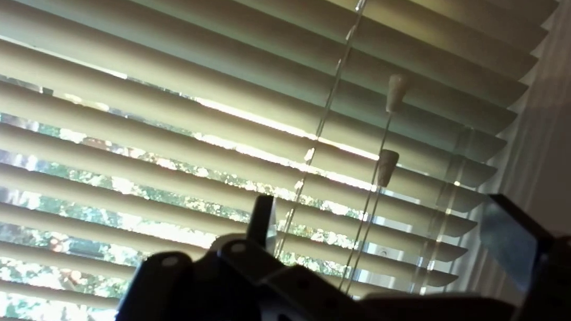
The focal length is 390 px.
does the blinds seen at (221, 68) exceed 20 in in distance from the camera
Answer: no
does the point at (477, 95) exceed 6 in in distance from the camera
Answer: yes
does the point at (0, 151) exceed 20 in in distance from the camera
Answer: no
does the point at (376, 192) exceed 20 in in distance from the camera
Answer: no
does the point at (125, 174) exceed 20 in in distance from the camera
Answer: no
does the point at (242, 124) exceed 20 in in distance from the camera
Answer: no
